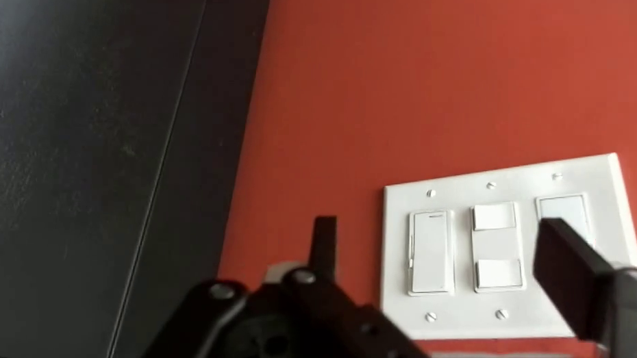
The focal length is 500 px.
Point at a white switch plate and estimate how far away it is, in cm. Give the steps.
Pixel: (463, 310)
Edge pixels: (494, 170), (518, 338)
Span in the image = sqrt((518 - 494)**2 + (338 - 170)**2) = 170 px
Actual span ~ 12.1 cm
Depth = focal length * actual span / span in the image = 500 * 12.1 / 170 = 35.6 cm
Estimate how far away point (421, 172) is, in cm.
39.6
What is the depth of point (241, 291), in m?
0.12
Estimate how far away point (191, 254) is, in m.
0.37
